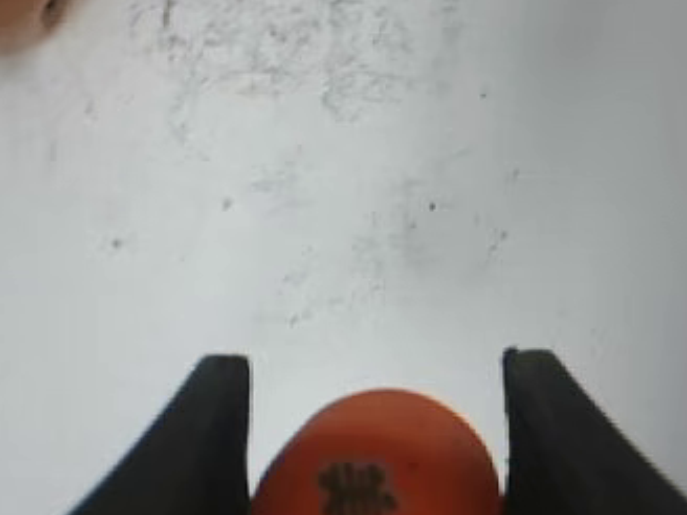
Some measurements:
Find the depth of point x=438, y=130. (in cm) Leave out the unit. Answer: 23.4
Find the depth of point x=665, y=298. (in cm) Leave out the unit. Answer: 23.0
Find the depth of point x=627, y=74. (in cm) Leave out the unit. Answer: 22.6
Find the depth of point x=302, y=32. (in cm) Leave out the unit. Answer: 23.7
